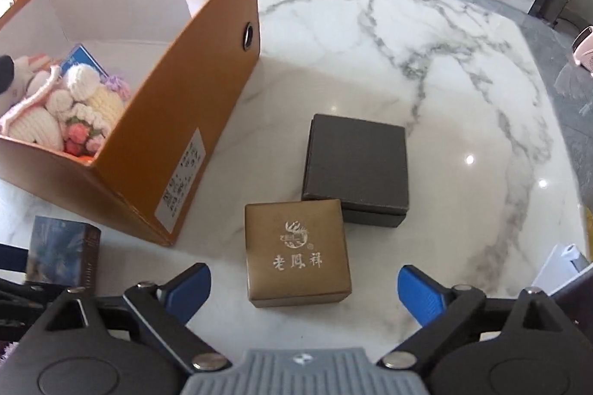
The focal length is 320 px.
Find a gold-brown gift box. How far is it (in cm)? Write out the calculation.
Pixel: (296, 250)
Opposite edges: (246, 256), (347, 250)
Size in the image = √((347 - 246)² + (256 - 250)²) = 101 px
Physical size ≈ 5.8 cm
Depth = focal length · physical size / size in the image = 320 · 5.8 / 101 = 18.4 cm
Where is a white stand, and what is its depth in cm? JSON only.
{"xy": [556, 269], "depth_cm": 20.9}
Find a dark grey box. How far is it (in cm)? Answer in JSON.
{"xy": [355, 165], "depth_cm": 21.8}
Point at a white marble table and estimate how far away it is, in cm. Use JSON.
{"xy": [440, 74], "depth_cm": 31.8}
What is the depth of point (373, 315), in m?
0.203
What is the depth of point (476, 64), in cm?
33.5
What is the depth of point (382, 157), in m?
0.223
